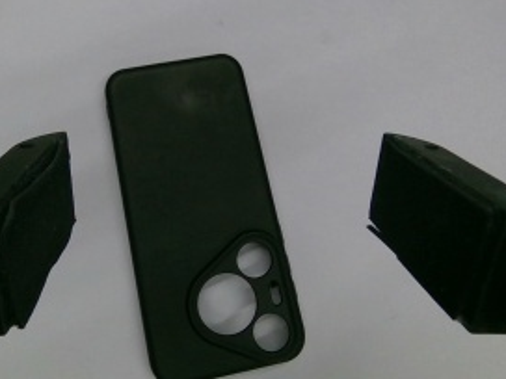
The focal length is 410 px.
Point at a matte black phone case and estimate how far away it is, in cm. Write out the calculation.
Pixel: (198, 212)
Opposite edges: (129, 231), (274, 204)
Size in the image = sqrt((274 - 129)^2 + (231 - 204)^2) = 147 px
Physical size: about 7.6 cm
Distance = focal length * physical size / size in the image = 410 * 7.6 / 147 = 21.2 cm
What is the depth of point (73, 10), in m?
0.238
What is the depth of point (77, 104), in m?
0.226
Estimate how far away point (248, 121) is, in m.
0.221
